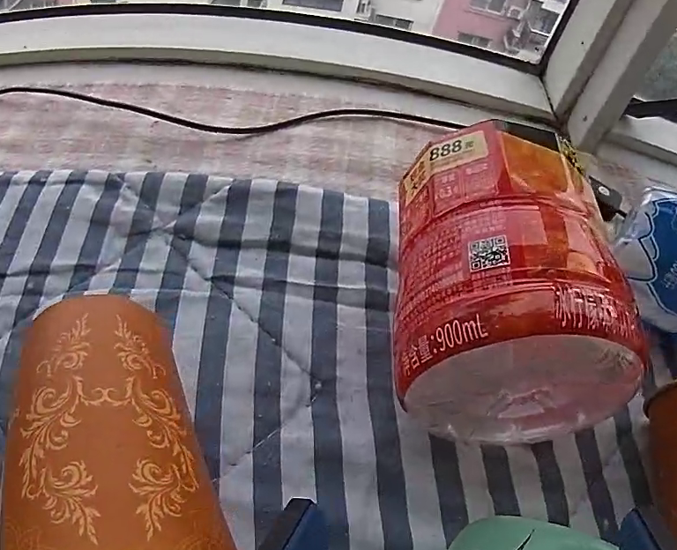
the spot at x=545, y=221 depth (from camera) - 158 millimetres
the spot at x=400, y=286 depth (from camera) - 183 millimetres
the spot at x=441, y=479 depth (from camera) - 184 millimetres
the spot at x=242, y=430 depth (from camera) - 187 millimetres
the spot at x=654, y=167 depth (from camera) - 366 millimetres
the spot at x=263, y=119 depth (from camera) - 321 millimetres
